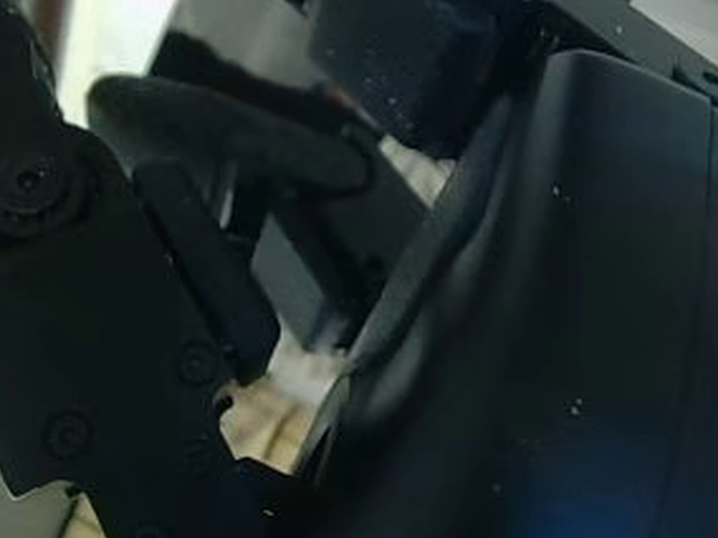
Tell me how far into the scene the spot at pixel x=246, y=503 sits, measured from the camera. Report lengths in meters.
Approx. 0.070 meters.
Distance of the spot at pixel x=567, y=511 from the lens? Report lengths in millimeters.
Approx. 55 millimeters.
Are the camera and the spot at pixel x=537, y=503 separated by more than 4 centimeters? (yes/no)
Yes.
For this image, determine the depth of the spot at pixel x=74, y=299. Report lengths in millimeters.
Approx. 73 millimeters.
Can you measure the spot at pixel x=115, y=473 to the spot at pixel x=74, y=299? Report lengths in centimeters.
Approx. 1.7 centimeters.
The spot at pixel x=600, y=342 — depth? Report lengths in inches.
Approx. 2.3 inches.
